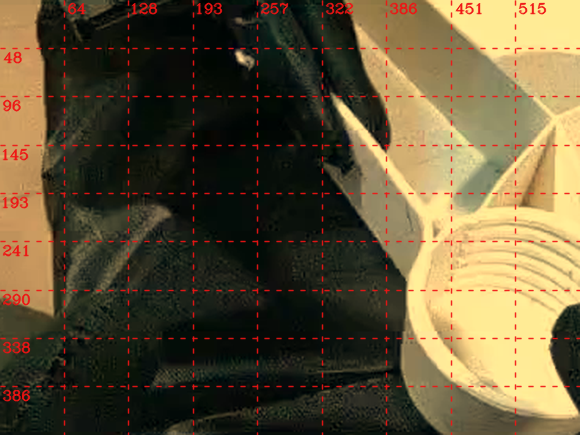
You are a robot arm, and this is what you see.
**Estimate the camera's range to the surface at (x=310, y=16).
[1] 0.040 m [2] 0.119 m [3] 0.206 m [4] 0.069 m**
3

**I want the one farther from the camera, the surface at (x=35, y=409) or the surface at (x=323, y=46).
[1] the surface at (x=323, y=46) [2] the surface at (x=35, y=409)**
1

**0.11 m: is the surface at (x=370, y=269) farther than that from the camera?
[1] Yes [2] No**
1

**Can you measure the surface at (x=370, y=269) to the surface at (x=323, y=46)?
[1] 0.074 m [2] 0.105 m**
1

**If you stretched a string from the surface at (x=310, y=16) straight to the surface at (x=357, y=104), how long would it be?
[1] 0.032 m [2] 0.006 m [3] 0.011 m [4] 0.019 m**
1

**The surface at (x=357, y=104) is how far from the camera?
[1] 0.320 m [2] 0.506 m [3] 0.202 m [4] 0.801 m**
3

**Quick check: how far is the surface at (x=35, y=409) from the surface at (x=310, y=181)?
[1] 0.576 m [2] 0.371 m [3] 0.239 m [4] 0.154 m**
4

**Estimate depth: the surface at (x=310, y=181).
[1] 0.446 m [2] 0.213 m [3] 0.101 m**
2

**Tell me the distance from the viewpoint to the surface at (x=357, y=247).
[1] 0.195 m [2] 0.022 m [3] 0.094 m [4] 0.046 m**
1

